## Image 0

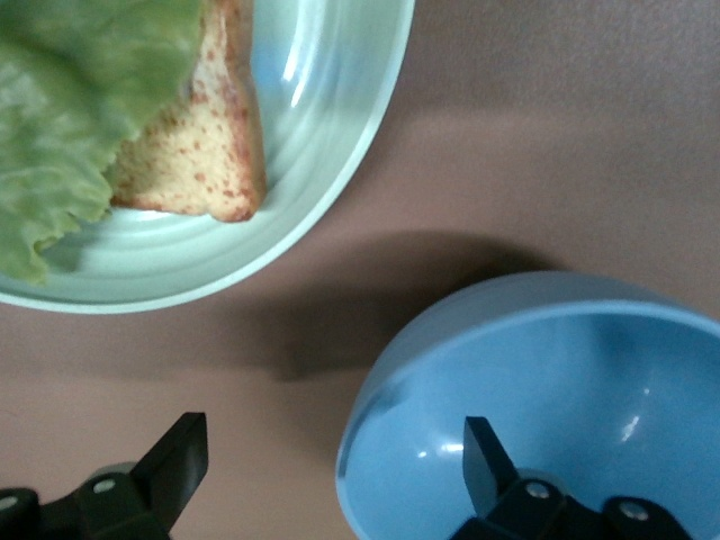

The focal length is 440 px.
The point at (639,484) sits 163 mm from the camera.
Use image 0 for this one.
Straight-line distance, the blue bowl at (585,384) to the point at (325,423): 113 mm.
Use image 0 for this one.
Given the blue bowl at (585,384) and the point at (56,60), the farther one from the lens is the blue bowl at (585,384).
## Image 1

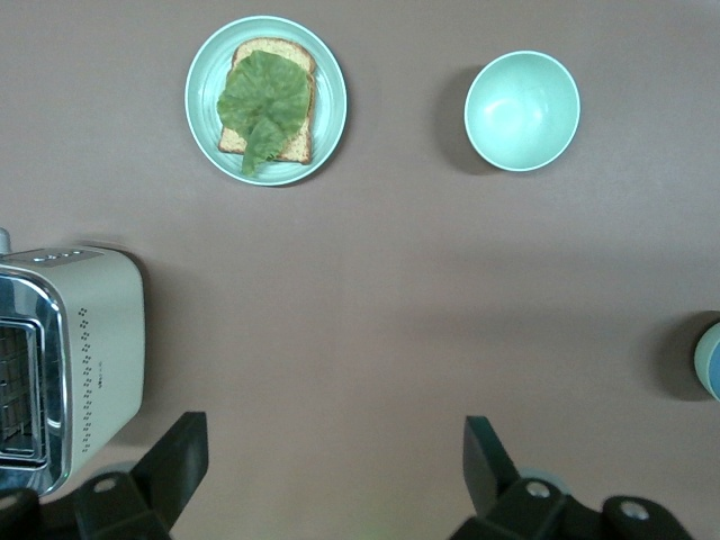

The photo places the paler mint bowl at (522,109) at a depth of 546 mm.
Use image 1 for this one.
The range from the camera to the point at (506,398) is 625 mm.
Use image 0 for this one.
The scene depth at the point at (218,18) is 105 mm.
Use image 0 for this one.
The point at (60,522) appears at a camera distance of 100 mm.
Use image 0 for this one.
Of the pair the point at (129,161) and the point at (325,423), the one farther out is the point at (325,423).
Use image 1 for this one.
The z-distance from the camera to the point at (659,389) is 621 mm.
